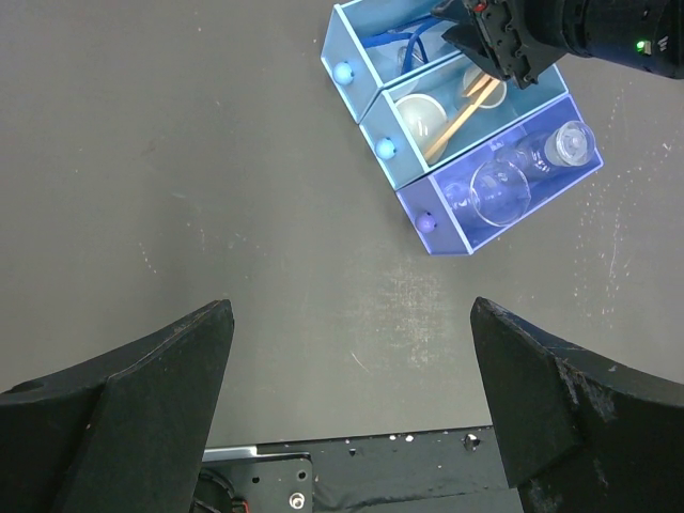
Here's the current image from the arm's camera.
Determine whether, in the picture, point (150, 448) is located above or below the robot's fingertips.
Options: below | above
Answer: below
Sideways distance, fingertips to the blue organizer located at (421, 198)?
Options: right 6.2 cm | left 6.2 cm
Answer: right 6.2 cm
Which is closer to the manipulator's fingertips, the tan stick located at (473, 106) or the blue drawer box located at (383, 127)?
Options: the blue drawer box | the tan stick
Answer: the blue drawer box
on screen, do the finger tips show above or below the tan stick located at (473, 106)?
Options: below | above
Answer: below
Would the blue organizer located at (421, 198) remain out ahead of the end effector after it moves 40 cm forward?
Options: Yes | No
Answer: No
